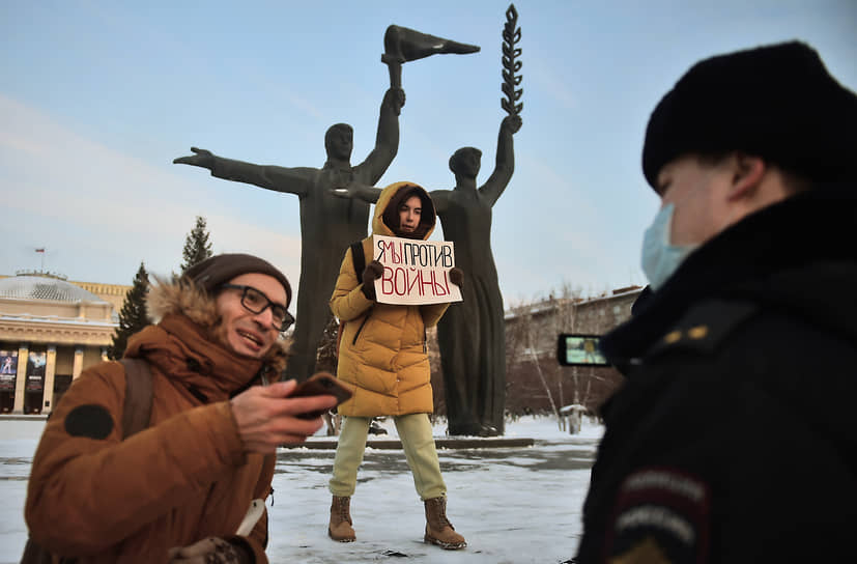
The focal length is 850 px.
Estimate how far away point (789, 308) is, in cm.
86.6
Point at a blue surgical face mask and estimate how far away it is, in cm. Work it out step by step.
Position in the image: (662, 249)
Edge pixels: (656, 289), (666, 204)
Size in the image = sqrt((666 - 656)**2 + (289 - 204)**2) = 86 px
True size ~ 10.8 cm
Depth = focal length * true size / size in the image = 850 * 10.8 / 86 = 106.7 cm
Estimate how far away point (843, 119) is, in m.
0.96
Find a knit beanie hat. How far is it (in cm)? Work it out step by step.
Position in the image: (232, 270)
Edge pixels: (188, 270), (285, 275)
Size in the image = sqrt((285 - 188)**2 + (275 - 270)**2) = 97 px
True size ~ 18.2 cm
Depth = focal length * true size / size in the image = 850 * 18.2 / 97 = 159.5 cm
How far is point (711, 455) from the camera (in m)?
0.83
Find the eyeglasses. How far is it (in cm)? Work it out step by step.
Position in the image: (262, 304)
Edge pixels: (221, 284), (291, 323)
Size in the image = sqrt((291 - 221)**2 + (323 - 284)**2) = 80 px
True size ~ 15.0 cm
Depth = focal length * true size / size in the image = 850 * 15.0 / 80 = 159.4 cm
